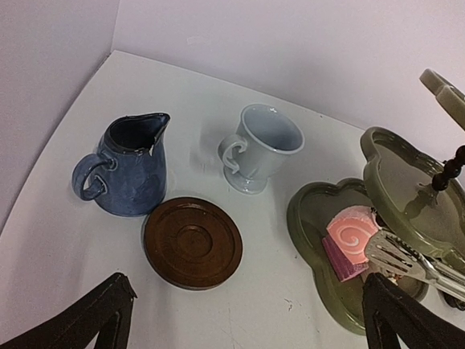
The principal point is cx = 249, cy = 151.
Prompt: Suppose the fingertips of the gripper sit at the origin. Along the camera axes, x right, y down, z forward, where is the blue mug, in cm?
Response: [-11.8, -3.8, 14.6]

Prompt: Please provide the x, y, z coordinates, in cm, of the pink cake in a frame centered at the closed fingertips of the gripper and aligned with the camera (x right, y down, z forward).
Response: [11.8, 5.0, 19.5]

